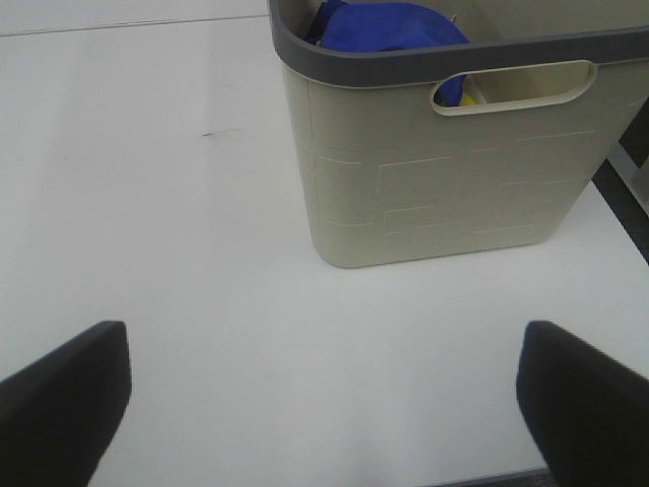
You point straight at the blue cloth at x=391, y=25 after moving 7.4 cm to the right and 7.7 cm up.
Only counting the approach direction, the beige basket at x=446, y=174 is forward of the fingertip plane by 23.5 cm.
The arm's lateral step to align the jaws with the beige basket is 8.8 cm to the right.
